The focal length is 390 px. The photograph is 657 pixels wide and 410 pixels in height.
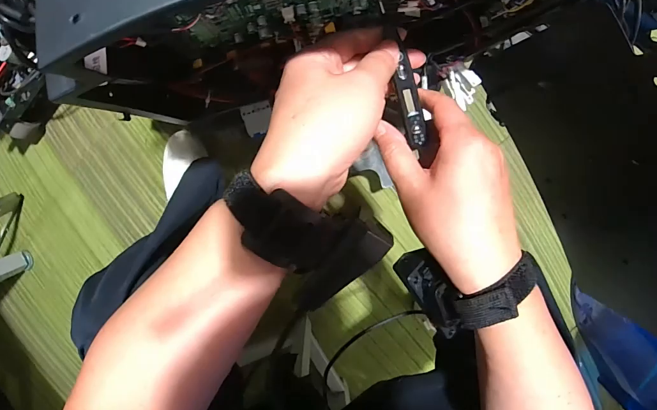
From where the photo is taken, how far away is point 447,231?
0.730 ft

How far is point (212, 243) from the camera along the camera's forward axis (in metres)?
0.196

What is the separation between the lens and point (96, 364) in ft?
0.624

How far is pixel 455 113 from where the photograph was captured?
0.241 m

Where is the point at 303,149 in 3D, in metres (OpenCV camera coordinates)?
(-0.012, -0.028, 0.196)

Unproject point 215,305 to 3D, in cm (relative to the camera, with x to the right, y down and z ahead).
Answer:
(-6.0, 5.2, 19.4)

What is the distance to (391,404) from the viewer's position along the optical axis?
384mm

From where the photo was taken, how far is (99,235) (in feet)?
2.458

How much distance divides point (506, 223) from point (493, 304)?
0.169 ft

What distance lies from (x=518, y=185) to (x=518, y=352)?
0.879 ft

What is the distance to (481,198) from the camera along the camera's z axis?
0.220m

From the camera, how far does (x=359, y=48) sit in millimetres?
249

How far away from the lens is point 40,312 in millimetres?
769

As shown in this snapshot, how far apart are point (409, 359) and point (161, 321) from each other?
69.6 centimetres

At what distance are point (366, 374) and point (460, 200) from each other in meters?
0.693

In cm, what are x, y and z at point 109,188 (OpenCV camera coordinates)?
(-46.1, -4.3, 73.6)

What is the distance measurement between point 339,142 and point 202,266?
0.095 meters
